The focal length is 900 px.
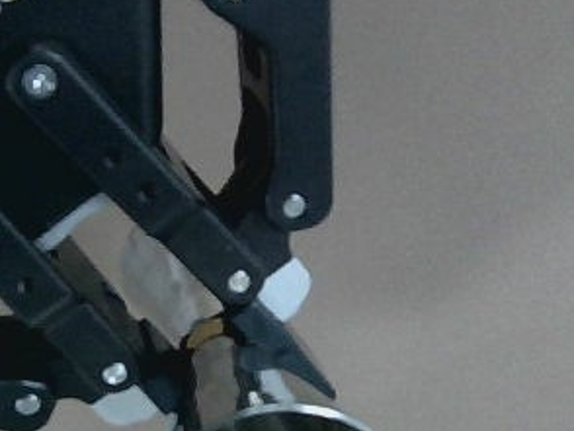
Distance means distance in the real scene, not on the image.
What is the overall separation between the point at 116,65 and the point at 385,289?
20.0 centimetres

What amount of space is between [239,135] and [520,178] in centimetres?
17.4

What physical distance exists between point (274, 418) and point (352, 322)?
176 millimetres

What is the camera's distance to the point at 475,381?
1.085ft

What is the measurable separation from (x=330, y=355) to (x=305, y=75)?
18.9 centimetres

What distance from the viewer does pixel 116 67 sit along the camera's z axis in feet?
0.484

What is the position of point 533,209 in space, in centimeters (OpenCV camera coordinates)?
(8.8, -0.2, 33.1)

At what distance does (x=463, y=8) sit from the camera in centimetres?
33.0

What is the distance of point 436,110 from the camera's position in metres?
0.330

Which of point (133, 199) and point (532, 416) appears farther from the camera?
point (532, 416)

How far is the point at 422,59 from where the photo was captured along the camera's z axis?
12.98 inches

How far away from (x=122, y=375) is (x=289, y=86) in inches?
2.46

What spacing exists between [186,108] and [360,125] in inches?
2.45

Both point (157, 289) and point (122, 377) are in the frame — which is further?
point (157, 289)

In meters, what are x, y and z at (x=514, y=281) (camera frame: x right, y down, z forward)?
(0.082, 0.024, 0.331)

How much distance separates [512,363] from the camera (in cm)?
33.1

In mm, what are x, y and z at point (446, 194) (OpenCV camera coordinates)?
(56, -7, 330)

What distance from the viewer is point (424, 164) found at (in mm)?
330

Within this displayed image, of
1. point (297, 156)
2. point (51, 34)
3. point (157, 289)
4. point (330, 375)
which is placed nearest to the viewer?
point (51, 34)

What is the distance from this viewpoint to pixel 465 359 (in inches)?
13.01

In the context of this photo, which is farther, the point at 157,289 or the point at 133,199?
the point at 157,289

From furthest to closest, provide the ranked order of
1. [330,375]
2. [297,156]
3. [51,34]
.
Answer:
[330,375] > [297,156] > [51,34]

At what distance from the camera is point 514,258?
13.03 inches
